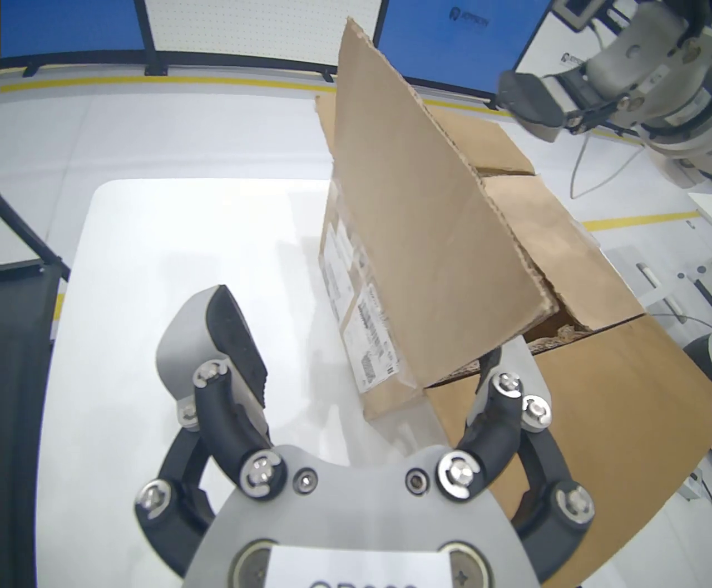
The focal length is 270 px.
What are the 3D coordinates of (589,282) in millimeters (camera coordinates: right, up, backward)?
(247, 14, -278)

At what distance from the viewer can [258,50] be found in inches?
68.66

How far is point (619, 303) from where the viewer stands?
10.68 inches

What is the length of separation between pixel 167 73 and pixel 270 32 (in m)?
0.74

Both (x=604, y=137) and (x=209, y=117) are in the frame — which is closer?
(x=209, y=117)

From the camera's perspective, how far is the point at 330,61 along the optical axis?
190.5 cm

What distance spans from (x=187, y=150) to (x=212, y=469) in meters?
1.62

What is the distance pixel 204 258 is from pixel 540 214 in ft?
1.45

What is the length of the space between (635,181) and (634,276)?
1864 mm

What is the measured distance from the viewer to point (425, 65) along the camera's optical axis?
6.830ft

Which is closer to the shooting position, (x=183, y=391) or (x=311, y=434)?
(x=183, y=391)

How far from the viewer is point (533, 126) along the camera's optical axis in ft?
0.55

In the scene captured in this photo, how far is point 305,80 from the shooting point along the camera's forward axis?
196.7cm

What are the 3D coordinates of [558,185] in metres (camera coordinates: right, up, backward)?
(1.653, 0.916, -2.160)

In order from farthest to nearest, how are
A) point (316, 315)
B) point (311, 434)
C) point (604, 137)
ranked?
point (604, 137), point (316, 315), point (311, 434)

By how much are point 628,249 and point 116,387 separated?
294.3 centimetres

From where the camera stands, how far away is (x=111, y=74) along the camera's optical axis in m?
1.52

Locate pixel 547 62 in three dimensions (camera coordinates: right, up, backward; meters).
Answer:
(1.719, 2.153, -2.252)

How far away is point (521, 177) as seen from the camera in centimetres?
35.9

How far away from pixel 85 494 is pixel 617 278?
23.39 inches

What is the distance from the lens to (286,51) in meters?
1.79

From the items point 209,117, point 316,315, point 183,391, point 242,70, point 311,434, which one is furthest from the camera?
point 242,70
